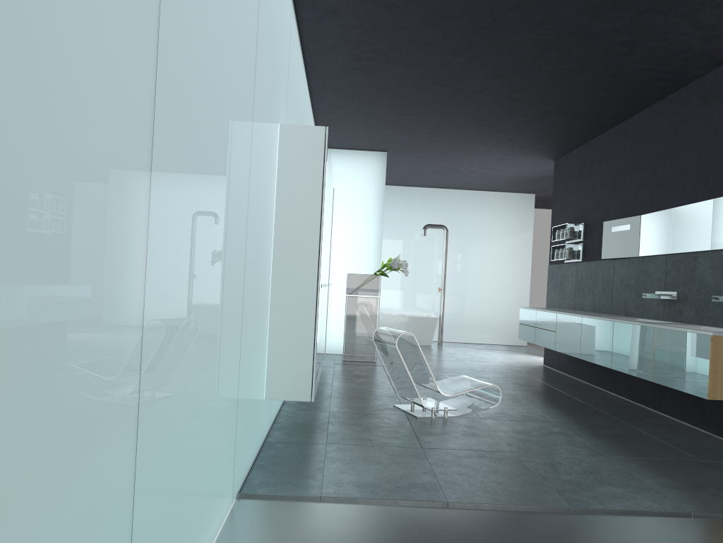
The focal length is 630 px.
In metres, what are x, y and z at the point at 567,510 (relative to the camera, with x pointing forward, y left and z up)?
(3.92, -1.29, -1.41)

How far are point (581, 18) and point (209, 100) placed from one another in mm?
4293

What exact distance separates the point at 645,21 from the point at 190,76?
485 cm

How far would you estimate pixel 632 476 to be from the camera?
467 centimetres

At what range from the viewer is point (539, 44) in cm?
621

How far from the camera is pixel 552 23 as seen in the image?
18.7 ft

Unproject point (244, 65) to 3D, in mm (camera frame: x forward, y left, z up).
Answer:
(3300, 616, 1157)

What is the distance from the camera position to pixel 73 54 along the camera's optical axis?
1285 millimetres

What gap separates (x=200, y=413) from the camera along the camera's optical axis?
2.67 m

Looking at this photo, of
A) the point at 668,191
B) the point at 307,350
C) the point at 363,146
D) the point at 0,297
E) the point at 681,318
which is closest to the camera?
the point at 0,297

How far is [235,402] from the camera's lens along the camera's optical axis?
11.8ft

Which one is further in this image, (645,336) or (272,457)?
(645,336)

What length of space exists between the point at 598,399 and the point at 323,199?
5.02 meters

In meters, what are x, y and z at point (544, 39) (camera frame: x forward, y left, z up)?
(6.07, -1.77, 2.38)

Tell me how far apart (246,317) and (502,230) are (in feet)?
40.8

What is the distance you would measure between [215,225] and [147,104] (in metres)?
1.04

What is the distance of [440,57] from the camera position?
670 cm

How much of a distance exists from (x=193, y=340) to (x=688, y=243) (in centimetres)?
615

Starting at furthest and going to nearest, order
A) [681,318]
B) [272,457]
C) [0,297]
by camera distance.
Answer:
[681,318]
[272,457]
[0,297]

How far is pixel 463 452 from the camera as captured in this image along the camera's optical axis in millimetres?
5115

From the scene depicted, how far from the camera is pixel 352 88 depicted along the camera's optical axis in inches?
311

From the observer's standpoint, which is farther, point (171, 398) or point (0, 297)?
point (171, 398)

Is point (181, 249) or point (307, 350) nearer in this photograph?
point (181, 249)
